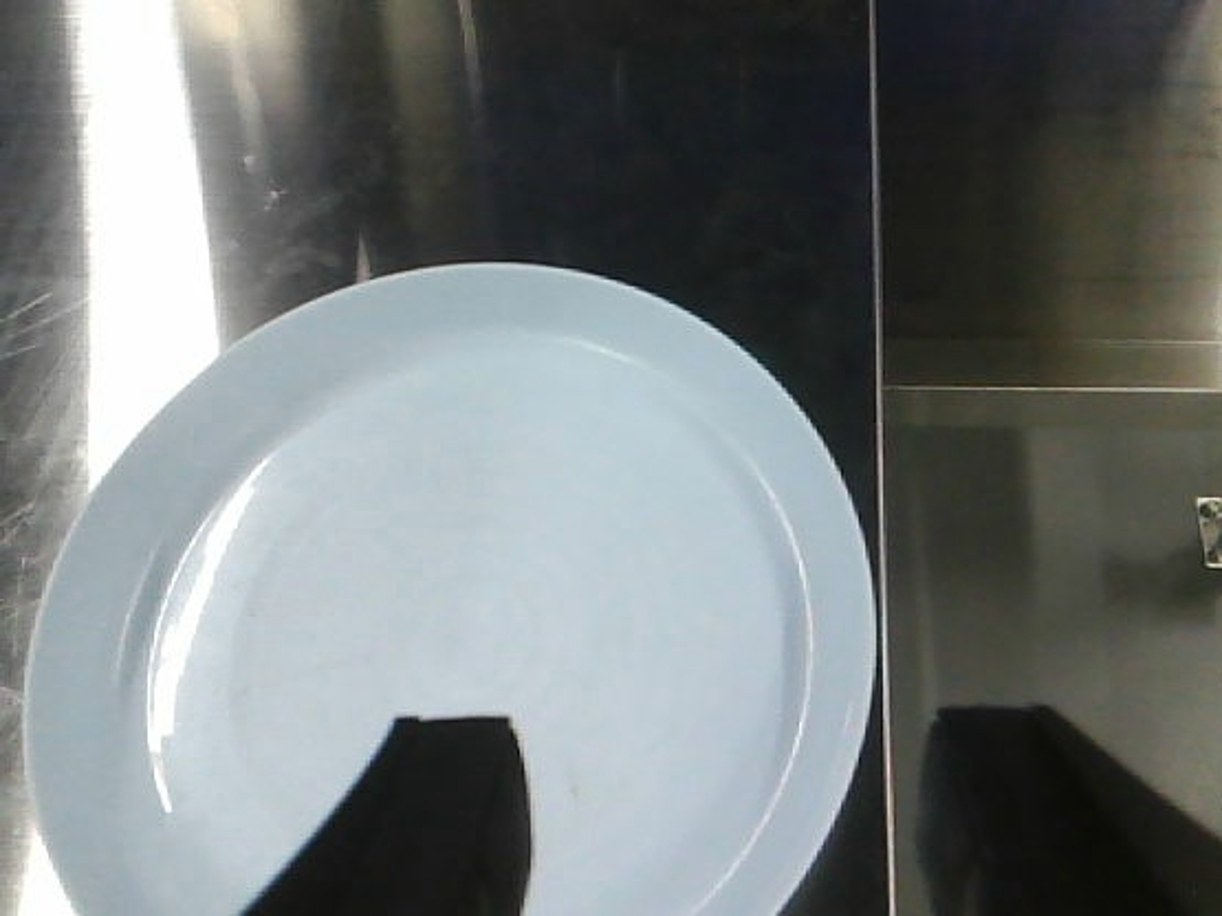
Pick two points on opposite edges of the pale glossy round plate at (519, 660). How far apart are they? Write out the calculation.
True size: about 18.3 cm
Edges: (53, 576), (863, 722)
Size in the image = sqrt((863 - 53)^2 + (722 - 576)^2) = 823 px
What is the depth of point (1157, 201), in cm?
79.6
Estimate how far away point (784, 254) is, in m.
0.298
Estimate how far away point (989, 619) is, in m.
1.044
